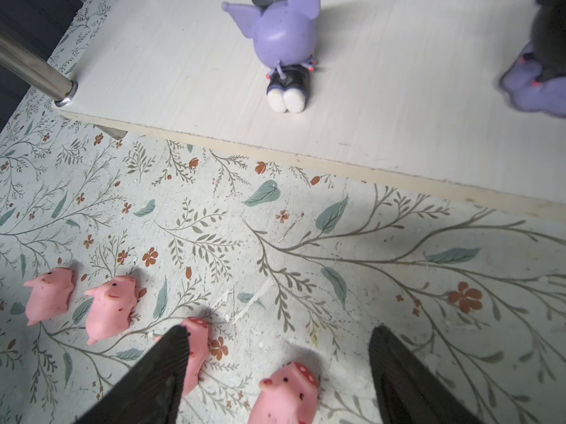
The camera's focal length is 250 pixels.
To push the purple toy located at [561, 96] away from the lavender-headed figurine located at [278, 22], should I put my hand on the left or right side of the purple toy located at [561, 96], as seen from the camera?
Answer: Left.
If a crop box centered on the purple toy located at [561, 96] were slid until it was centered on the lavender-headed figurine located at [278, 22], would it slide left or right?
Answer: Left.
